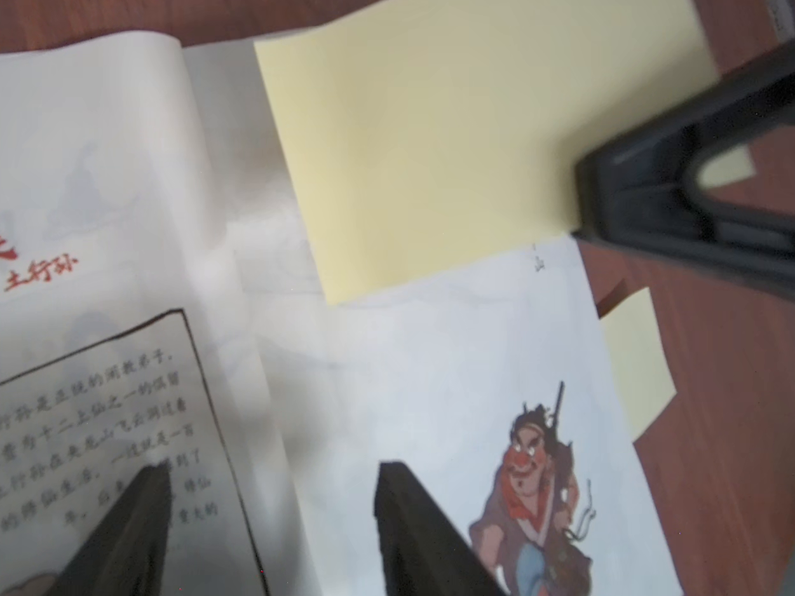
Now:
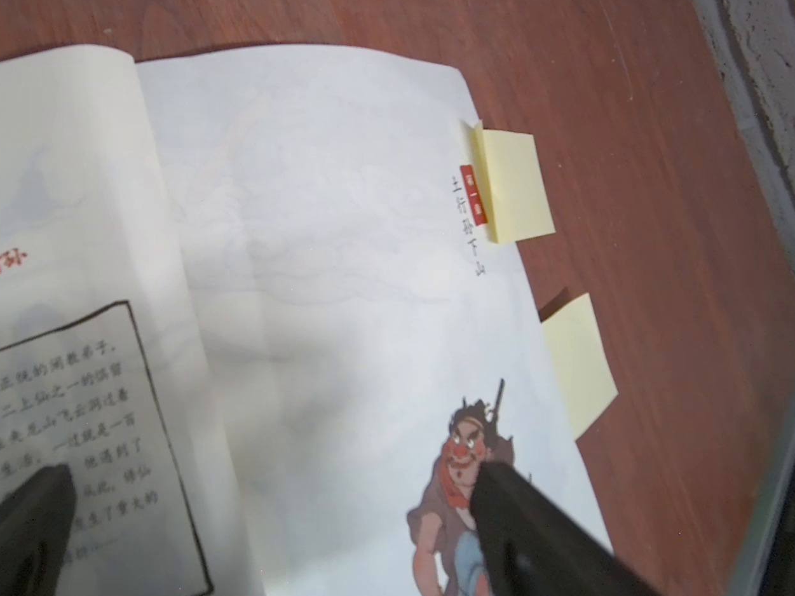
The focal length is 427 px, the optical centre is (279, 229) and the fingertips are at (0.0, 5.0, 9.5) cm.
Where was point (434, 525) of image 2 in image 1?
[496, 538]
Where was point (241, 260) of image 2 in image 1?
[296, 261]
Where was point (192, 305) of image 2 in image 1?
[248, 312]
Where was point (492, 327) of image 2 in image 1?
[551, 326]
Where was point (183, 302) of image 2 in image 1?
[239, 309]
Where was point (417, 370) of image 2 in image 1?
[476, 375]
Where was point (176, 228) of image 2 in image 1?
[228, 229]
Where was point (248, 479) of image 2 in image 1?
[306, 491]
